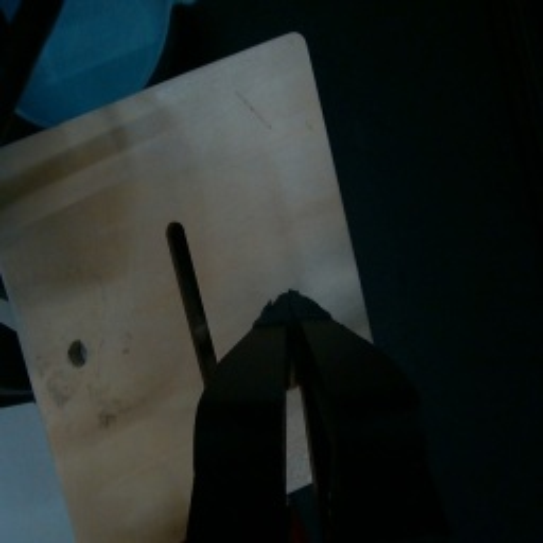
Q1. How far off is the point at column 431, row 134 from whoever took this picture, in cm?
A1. 26.5

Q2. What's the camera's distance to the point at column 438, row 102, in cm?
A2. 26.4

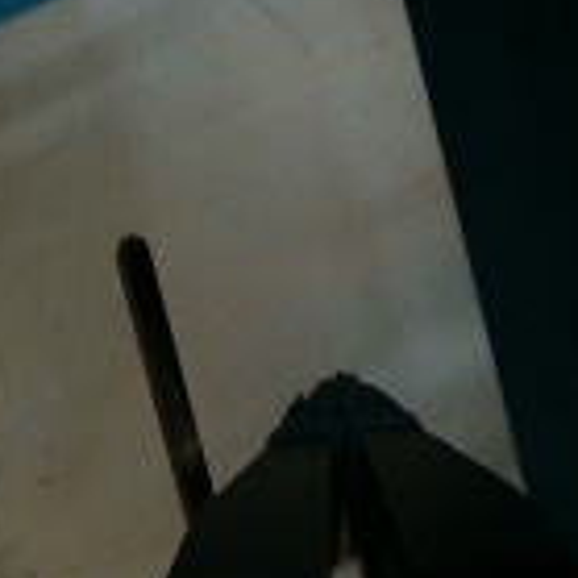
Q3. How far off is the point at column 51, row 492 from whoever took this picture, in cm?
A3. 15.5

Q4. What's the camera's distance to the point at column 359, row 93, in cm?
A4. 15.6

